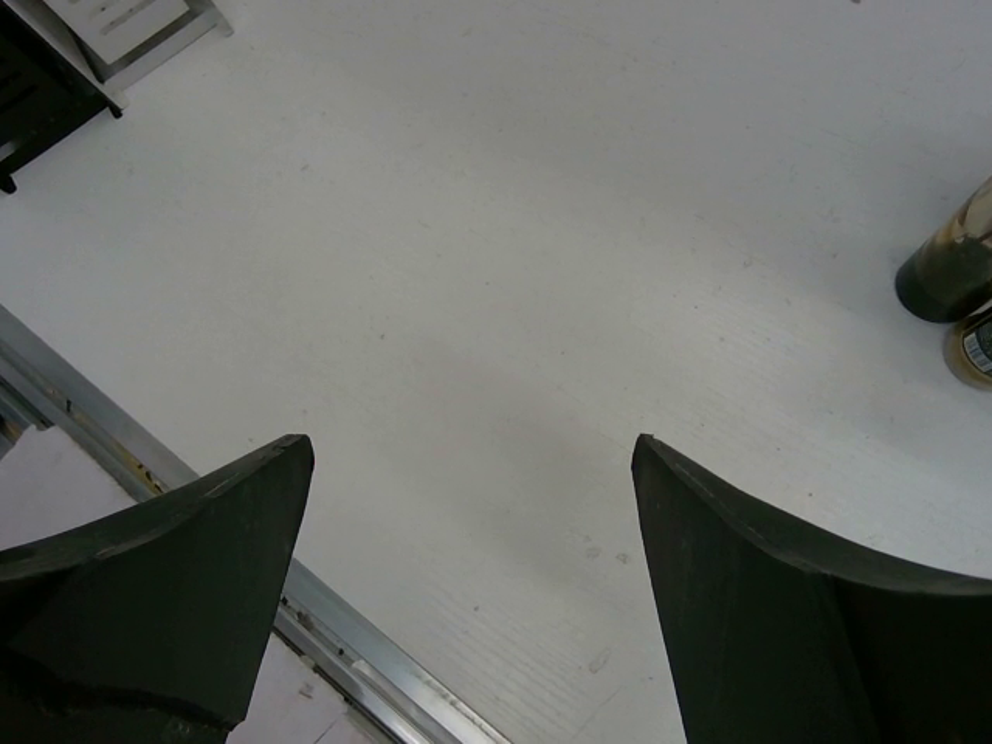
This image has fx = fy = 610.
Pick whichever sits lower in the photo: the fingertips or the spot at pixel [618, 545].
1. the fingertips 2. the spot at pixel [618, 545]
2.

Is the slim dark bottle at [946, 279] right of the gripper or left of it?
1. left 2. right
2.

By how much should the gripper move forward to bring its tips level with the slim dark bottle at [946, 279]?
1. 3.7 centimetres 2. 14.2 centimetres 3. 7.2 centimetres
2.

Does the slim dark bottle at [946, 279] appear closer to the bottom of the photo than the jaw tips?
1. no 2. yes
1.

